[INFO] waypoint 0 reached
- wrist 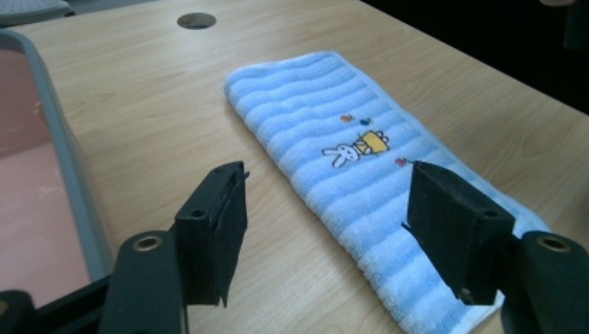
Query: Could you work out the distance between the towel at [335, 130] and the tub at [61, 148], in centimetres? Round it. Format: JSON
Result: {"result_cm": 18}
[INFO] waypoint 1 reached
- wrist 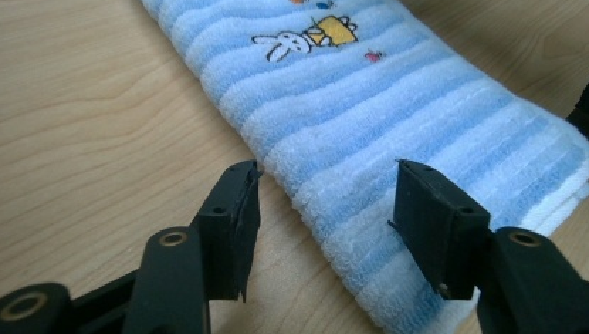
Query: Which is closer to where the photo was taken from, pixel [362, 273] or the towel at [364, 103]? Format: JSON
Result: {"result": "pixel [362, 273]"}
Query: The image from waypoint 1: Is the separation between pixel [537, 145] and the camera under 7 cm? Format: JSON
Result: {"result": false}
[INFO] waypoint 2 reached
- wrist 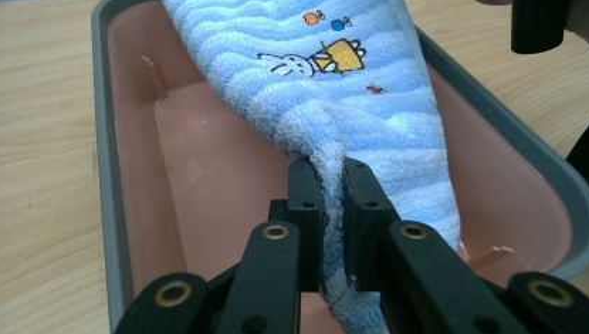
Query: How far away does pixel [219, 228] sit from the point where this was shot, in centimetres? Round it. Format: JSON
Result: {"result_cm": 21}
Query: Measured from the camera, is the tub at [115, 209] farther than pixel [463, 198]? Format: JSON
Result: {"result": false}
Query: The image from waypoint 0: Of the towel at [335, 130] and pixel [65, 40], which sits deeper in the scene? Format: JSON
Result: {"result": "pixel [65, 40]"}
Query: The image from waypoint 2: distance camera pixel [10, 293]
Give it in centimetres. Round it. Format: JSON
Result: {"result_cm": 18}
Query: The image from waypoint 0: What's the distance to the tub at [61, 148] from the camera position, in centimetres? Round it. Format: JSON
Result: {"result_cm": 13}
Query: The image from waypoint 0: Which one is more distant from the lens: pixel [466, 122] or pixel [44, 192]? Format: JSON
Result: {"result": "pixel [466, 122]"}
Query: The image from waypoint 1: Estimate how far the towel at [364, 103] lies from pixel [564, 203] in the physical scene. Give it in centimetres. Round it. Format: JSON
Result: {"result_cm": 9}
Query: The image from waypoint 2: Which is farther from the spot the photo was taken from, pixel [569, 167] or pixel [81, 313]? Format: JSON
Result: {"result": "pixel [81, 313]"}
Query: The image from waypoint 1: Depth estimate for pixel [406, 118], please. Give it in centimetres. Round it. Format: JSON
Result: {"result_cm": 14}
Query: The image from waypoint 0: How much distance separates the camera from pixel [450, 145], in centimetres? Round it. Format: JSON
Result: {"result_cm": 27}
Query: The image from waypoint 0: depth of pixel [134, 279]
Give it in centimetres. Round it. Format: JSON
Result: {"result_cm": 6}
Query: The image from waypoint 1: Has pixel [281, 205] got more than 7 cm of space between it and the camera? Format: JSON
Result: {"result": true}
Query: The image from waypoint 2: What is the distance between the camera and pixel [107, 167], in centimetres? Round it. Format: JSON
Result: {"result_cm": 13}
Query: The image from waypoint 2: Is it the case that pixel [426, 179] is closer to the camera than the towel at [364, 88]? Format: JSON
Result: {"result": true}
